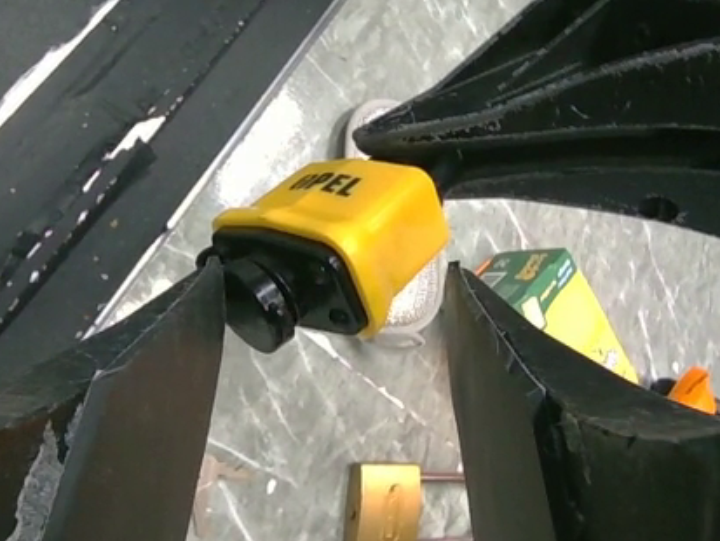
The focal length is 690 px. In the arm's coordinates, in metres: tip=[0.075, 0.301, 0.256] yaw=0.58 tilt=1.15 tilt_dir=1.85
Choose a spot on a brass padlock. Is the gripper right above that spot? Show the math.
Brass padlock: at (384, 493)
Where the gripper would land: (331, 287)
Offset right in the picture ≈ 0.173 m
Offset up in the picture ≈ -0.108 m
Picture right, in the arm's axes = (cos(yaw), sin(yaw)) = (cos(0.58), sin(0.58)) = (0.836, 0.548)
Picture up, in the arm's axes = (-sin(yaw), cos(yaw)) = (-0.548, 0.836)
Move = offset right × picture right + offset up × picture up = 0.173 × (0.836, 0.548) + (-0.108) × (-0.548, 0.836) = (0.204, 0.005) m
Goal = tip + move = (0.075, 0.301) + (0.204, 0.005) = (0.279, 0.306) m
Length of the move = √(0.204² + 0.005²) = 0.204 m
Lined up (within 0.02 m)? 0.204 ≥ 0.02, so no
